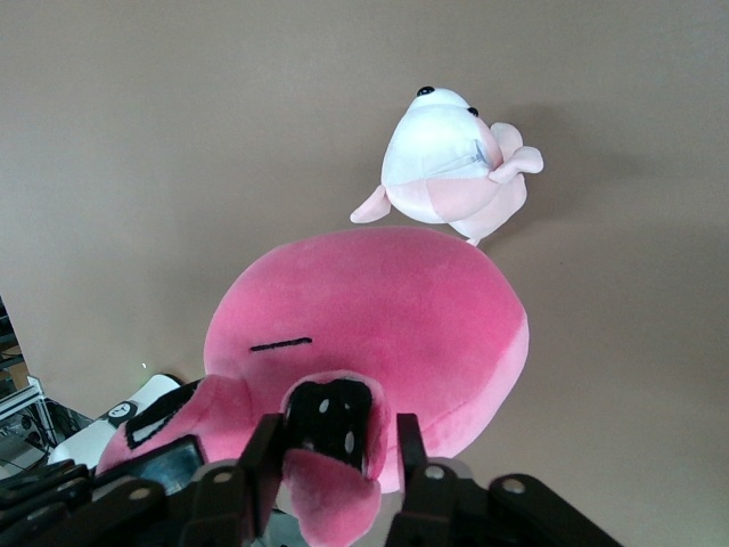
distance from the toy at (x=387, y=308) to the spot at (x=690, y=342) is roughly 428 mm
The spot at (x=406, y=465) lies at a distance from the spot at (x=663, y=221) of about 431 mm.
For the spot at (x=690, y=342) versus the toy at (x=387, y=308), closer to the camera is the toy at (x=387, y=308).
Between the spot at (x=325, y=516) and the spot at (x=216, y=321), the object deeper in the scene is the spot at (x=216, y=321).
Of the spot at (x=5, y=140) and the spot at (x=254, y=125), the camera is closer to the spot at (x=254, y=125).
